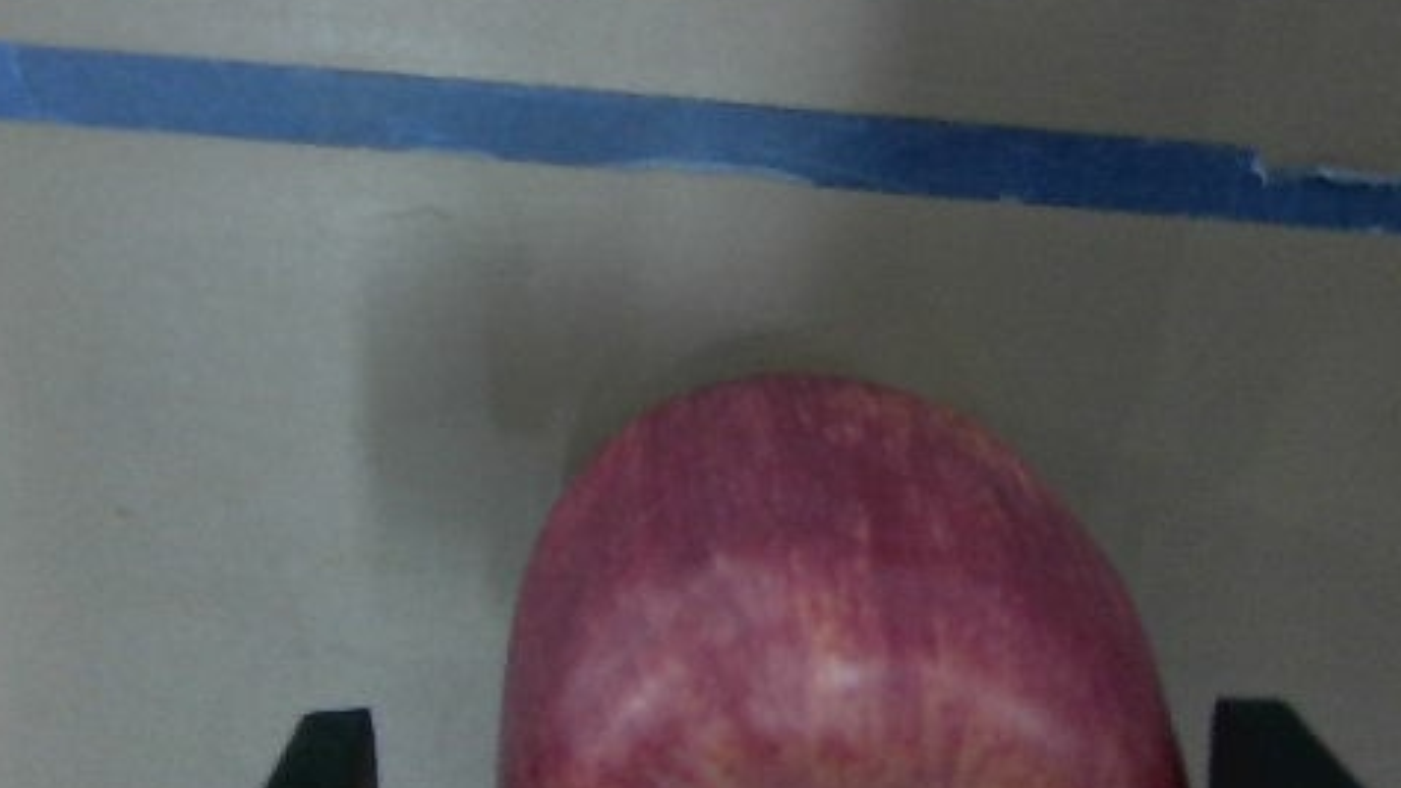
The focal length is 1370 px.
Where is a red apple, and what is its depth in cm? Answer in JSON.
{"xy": [836, 689], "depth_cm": 12.5}
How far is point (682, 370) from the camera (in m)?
0.18
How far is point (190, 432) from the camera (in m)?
0.18
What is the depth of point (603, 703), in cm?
13.4
